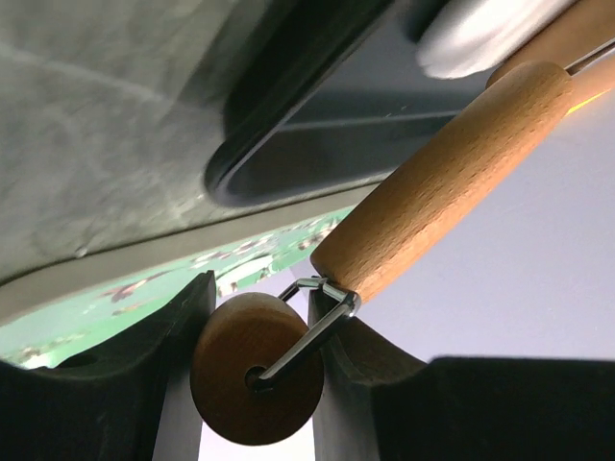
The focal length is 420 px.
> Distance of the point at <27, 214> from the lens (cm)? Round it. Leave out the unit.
13
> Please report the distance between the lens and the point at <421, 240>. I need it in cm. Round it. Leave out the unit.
12
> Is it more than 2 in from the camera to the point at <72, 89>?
yes
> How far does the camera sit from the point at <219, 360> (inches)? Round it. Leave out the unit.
4
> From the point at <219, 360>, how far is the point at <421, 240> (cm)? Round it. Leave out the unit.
7
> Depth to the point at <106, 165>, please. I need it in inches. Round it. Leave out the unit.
5
